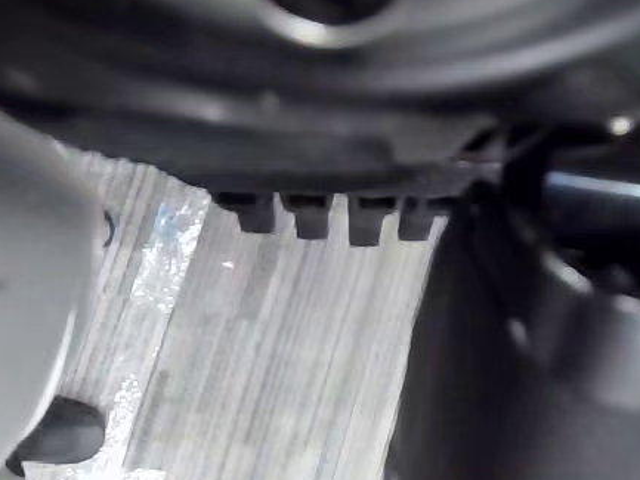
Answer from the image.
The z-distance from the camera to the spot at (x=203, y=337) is 25 inches.
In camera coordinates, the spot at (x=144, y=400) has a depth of 24 inches.
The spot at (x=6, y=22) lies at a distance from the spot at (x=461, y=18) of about 2 inches.
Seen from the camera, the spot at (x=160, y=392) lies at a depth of 25 inches.
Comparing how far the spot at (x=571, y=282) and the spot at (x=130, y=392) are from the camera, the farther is the spot at (x=130, y=392).
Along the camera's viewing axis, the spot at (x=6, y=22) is 2 inches out.
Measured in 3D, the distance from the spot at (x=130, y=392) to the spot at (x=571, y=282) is 26 inches.
